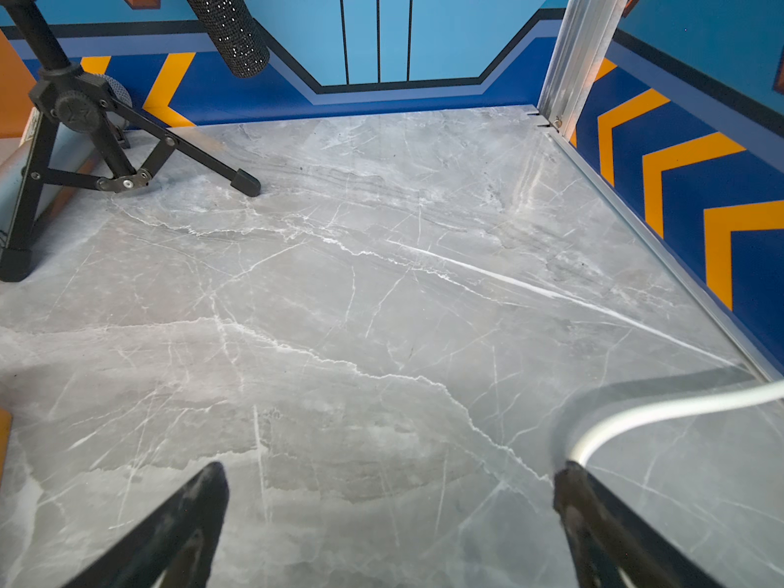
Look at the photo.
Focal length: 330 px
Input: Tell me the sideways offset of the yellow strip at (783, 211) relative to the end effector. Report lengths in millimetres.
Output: right 277
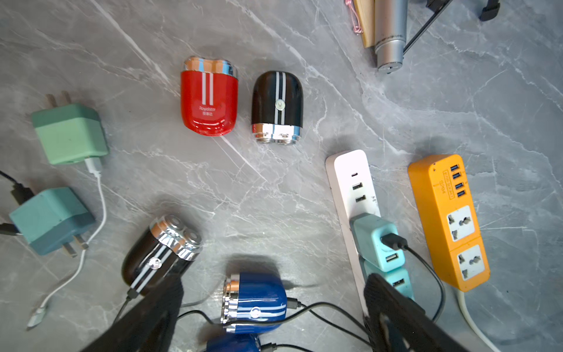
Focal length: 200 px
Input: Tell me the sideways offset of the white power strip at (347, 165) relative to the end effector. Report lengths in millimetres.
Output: right 80
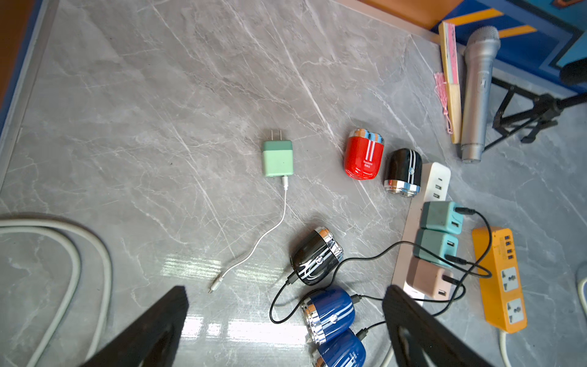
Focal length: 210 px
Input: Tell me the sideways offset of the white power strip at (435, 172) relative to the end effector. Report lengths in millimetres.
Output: right 244
